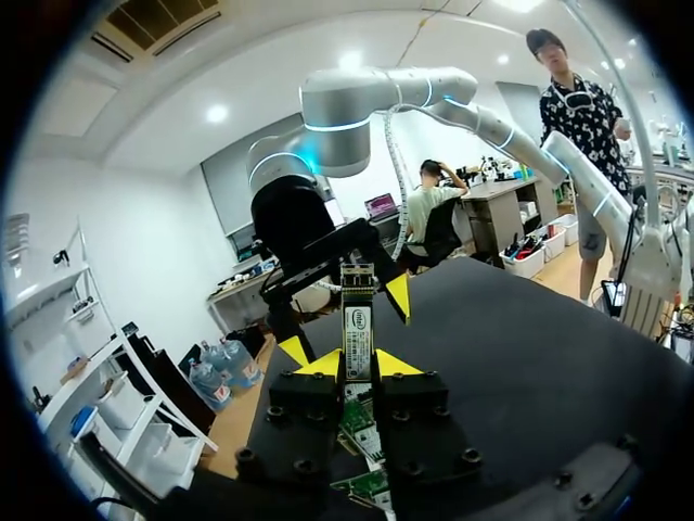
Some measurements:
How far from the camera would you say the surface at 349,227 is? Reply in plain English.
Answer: The camera sees the surface at 349,227 at a depth of 219 mm.
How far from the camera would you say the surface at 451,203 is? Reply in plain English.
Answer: The camera sees the surface at 451,203 at a depth of 1721 mm.
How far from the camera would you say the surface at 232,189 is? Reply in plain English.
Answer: The camera sees the surface at 232,189 at a depth of 2778 mm.
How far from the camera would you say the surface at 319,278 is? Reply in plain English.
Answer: The camera sees the surface at 319,278 at a depth of 221 mm.
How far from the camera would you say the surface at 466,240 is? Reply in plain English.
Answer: The camera sees the surface at 466,240 at a depth of 2563 mm.
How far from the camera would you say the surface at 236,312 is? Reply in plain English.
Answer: The camera sees the surface at 236,312 at a depth of 2878 mm.
